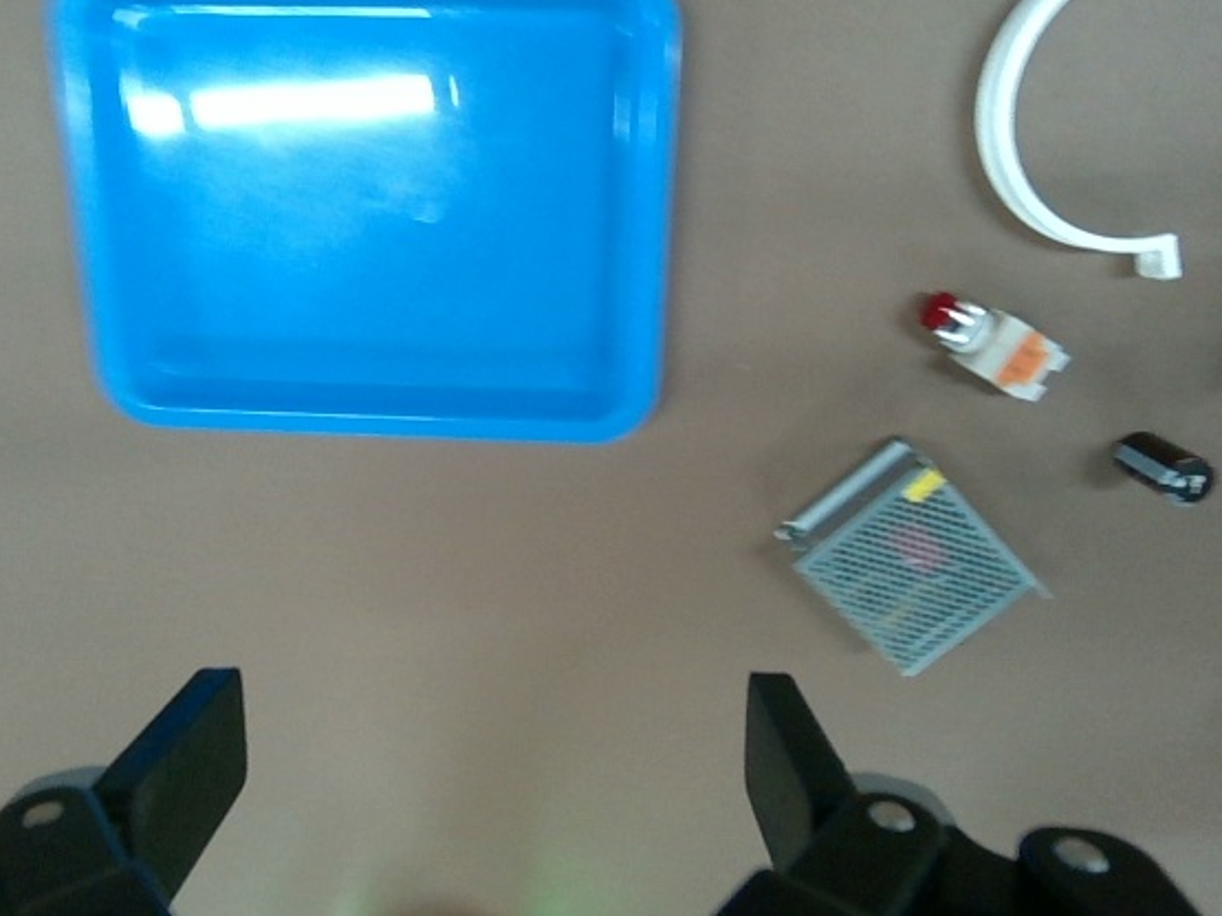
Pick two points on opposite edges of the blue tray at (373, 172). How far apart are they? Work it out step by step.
Real span ≈ 33.6 cm
Edges: (73, 181), (667, 200)
Apparent span = √((667 - 73)² + (200 - 181)²) = 594 px
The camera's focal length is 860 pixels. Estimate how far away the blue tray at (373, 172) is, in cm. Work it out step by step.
Distance from the camera = focal length · real span / apparent span = 860 · 33.6 / 594 = 48.6 cm
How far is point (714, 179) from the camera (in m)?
0.491
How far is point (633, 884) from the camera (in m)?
0.643
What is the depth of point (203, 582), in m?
0.580
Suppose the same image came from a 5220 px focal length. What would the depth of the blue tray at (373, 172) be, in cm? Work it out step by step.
Distance from the camera = focal length · real span / apparent span = 5220 · 33.6 / 594 = 295.3 cm
